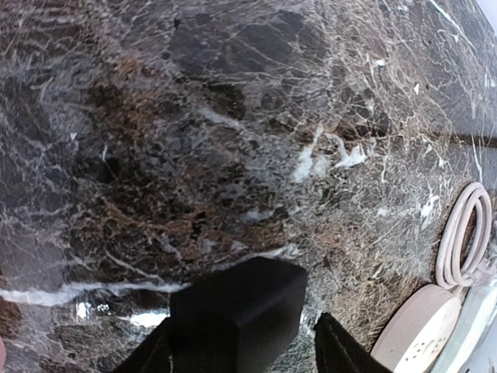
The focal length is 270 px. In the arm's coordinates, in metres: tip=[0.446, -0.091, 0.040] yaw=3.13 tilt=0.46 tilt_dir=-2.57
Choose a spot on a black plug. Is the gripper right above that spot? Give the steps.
Black plug: pixel (241, 304)
Going straight down, the gripper lands at: (248, 328)
Gap right in the picture ≈ -0.007 m
Gap up in the picture ≈ 0.022 m
Picture right, in the arm's axes = (cos(yaw), sin(yaw)) = (cos(3.13), sin(3.13)) = (-1.000, 0.012)
Picture up, in the arm's axes = (-sin(yaw), cos(yaw)) = (-0.012, -1.000)
Move = gap right · picture right + gap up · picture up = -0.007 · (-1.000, 0.012) + 0.022 · (-0.012, -1.000) = (0.007, -0.022) m
Target = tip + move = (0.446, -0.091) + (0.007, -0.022) = (0.453, -0.113) m
Length of the move = √(0.007² + (-0.022)²) = 0.023 m
Lined up (within 0.02 m)? 0.023 ≥ 0.02, so no
